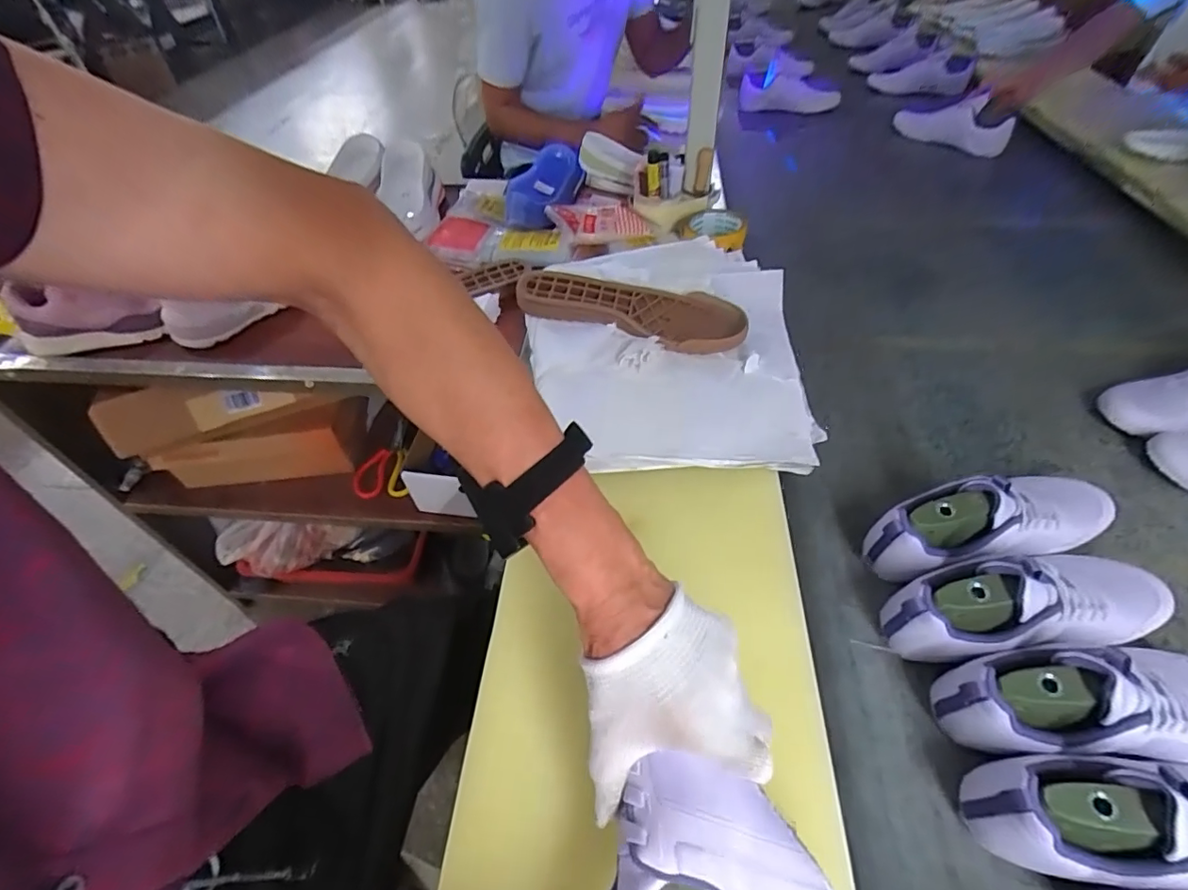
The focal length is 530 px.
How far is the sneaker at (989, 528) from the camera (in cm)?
53.1
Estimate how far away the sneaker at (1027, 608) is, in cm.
47.5
